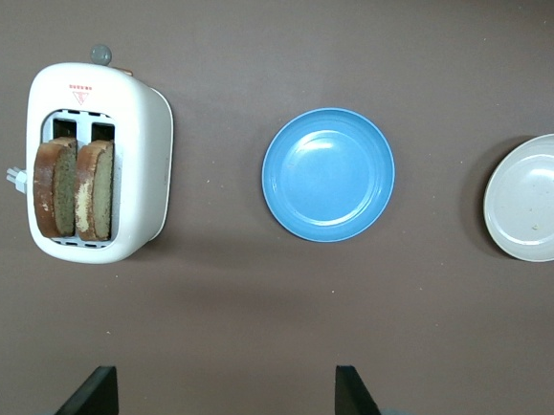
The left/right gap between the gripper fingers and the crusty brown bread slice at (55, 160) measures seven inches left.
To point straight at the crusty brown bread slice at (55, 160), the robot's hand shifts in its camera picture up.
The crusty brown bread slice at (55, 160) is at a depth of fourteen inches.
